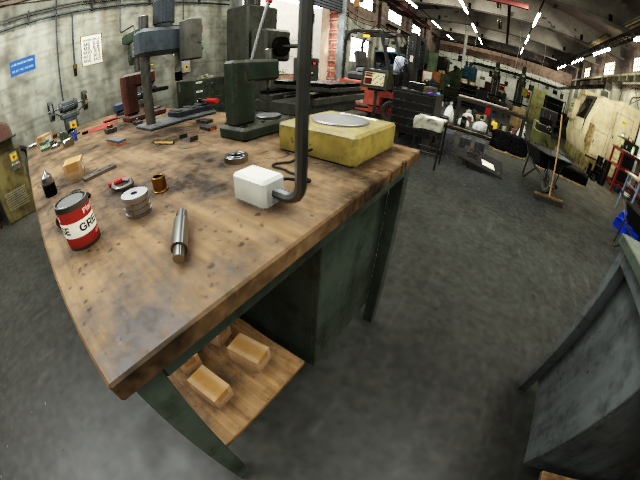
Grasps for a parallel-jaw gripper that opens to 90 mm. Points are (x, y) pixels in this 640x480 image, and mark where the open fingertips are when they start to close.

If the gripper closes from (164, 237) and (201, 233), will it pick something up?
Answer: Yes

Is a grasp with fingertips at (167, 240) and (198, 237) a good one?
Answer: Yes

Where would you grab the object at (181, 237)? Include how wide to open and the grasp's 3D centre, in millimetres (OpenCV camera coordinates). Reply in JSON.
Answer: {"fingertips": [[169, 239], [195, 234]], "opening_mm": 46, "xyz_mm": [-229, -5, 442]}

